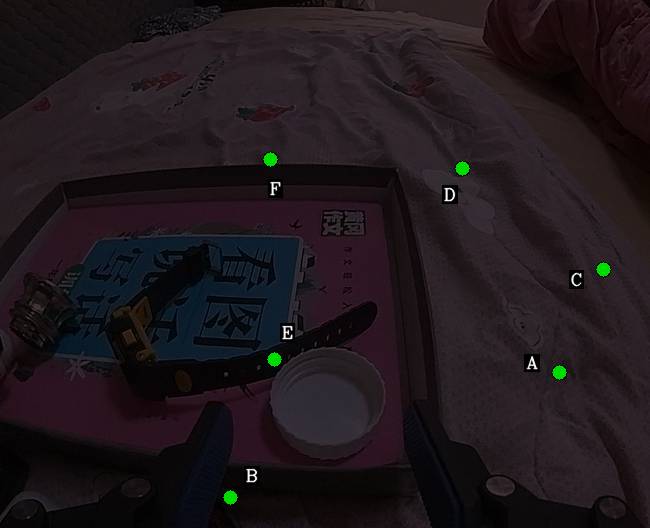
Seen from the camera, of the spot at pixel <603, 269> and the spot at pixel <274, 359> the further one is the spot at pixel <603, 269>.
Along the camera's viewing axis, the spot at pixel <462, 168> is 39 centimetres out.
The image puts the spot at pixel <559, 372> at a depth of 20 centimetres.
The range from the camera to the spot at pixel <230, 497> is 15 centimetres.
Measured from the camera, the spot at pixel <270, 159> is 38 centimetres away.
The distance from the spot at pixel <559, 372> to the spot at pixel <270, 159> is 31 centimetres.
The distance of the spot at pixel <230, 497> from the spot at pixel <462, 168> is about 36 centimetres.
